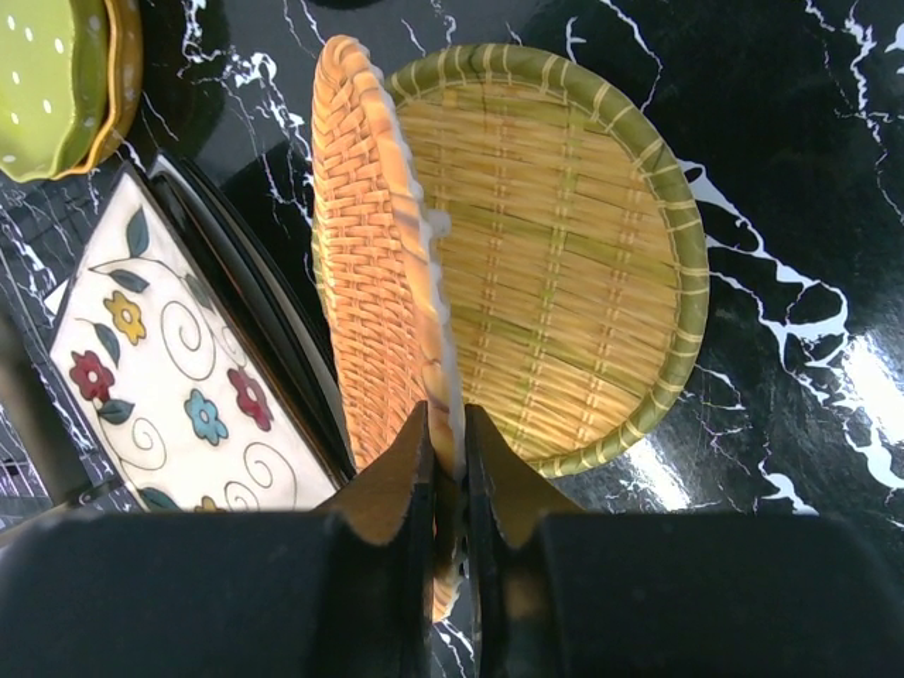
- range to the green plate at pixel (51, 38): 31 cm
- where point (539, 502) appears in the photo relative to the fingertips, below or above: below
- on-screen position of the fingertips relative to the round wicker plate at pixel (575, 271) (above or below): below
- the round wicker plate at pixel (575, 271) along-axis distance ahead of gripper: 8 cm
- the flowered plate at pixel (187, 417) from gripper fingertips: 25 cm
